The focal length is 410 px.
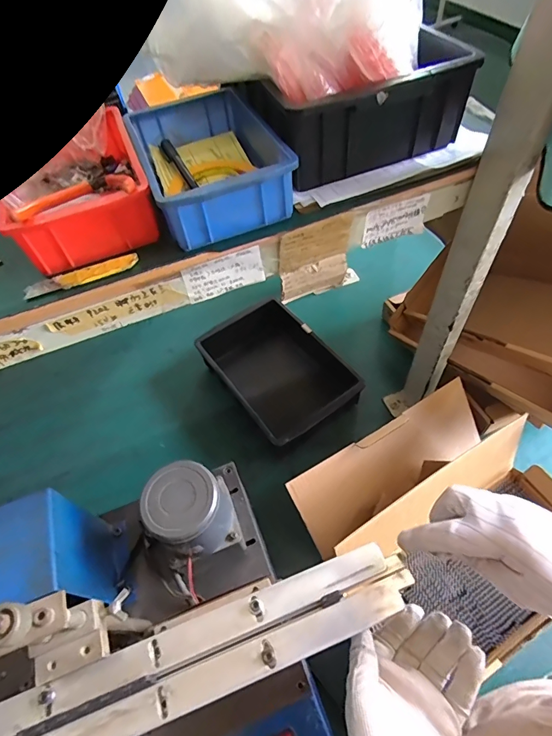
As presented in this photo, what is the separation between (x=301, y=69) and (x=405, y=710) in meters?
0.550

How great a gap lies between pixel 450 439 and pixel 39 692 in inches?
23.49

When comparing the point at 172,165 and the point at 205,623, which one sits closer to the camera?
the point at 205,623

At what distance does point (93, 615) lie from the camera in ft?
1.036

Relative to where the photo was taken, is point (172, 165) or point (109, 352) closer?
point (172, 165)

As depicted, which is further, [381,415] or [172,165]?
[381,415]

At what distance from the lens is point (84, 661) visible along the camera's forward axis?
0.308 metres

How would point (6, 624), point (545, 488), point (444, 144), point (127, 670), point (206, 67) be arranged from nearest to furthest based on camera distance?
point (6, 624) → point (127, 670) → point (206, 67) → point (444, 144) → point (545, 488)

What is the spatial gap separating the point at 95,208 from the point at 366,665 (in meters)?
0.456

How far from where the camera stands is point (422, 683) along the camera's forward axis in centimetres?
35.3

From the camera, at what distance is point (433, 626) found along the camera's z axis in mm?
372

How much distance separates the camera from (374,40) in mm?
357

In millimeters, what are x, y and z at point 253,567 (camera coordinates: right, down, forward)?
(-26, 230, 467)

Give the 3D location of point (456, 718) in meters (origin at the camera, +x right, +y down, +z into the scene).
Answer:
(0.150, 0.292, 0.338)

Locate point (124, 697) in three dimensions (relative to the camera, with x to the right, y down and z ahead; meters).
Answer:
(-0.114, 0.248, 0.305)

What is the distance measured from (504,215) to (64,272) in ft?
1.506

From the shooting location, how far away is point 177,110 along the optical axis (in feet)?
1.519

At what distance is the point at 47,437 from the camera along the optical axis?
0.833 m

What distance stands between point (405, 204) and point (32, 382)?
0.853 m

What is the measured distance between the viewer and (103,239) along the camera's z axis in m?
0.386

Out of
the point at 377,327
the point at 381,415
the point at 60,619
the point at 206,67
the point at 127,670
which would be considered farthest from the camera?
the point at 377,327

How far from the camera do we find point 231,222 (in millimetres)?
388

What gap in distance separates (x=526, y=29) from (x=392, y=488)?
0.551 metres
